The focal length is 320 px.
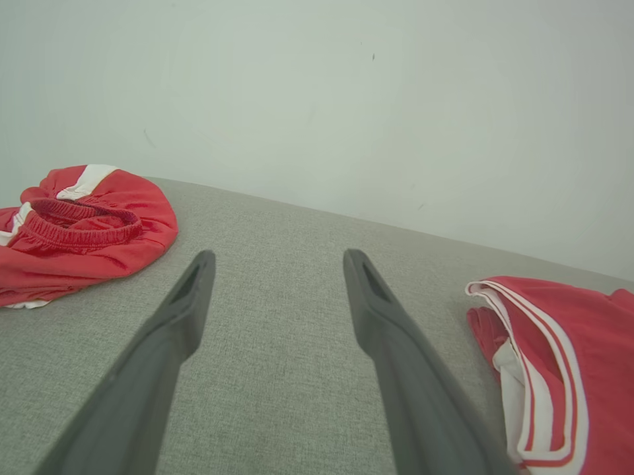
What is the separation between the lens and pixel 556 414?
22.4cm

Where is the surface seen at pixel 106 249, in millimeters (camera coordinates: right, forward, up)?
(-180, 252, -9)

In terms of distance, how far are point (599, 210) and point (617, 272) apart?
0.18 meters

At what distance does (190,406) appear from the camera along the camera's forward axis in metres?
0.19

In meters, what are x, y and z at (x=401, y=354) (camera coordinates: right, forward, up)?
(0.018, 0.071, -0.026)

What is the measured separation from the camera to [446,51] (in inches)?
23.17

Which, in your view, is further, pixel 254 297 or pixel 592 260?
pixel 592 260

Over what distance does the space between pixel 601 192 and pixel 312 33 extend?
660mm

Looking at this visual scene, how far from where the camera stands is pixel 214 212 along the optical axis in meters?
0.41

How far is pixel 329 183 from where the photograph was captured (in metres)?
0.68

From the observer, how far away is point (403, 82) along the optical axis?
23.82 inches

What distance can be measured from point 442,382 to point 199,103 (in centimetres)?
65.5

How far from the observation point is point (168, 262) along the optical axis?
0.963 feet

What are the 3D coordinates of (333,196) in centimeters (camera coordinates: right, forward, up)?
(3.4, 68.9, 8.7)

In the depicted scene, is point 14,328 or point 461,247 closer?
point 14,328

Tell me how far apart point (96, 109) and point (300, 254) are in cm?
55.1

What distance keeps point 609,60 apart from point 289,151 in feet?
1.92

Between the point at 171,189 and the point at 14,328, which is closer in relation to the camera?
the point at 14,328

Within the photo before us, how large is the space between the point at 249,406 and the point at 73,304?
0.16 m

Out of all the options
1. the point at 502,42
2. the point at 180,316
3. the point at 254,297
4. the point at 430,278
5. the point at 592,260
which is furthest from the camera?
the point at 592,260

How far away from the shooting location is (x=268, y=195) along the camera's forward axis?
2.232ft

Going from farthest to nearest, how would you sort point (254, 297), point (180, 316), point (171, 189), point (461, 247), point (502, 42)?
point (502, 42) > point (461, 247) > point (171, 189) > point (254, 297) > point (180, 316)

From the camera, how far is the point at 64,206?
283 mm
